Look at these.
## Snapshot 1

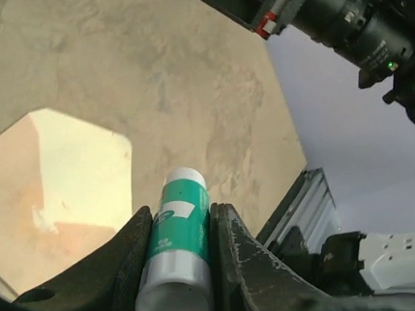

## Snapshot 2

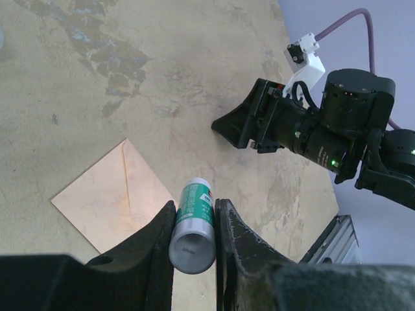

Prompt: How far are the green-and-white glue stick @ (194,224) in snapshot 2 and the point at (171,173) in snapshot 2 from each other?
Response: 28.6 centimeters

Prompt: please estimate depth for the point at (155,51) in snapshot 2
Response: 40.4 centimeters

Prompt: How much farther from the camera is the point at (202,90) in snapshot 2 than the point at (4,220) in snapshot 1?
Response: 11.8 centimeters

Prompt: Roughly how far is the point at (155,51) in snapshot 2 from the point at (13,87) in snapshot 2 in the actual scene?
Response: 19.3 centimeters

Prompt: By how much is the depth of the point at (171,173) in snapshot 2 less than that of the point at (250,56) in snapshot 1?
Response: 36.4 centimeters

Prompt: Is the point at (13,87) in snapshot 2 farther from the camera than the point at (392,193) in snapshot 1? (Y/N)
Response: N

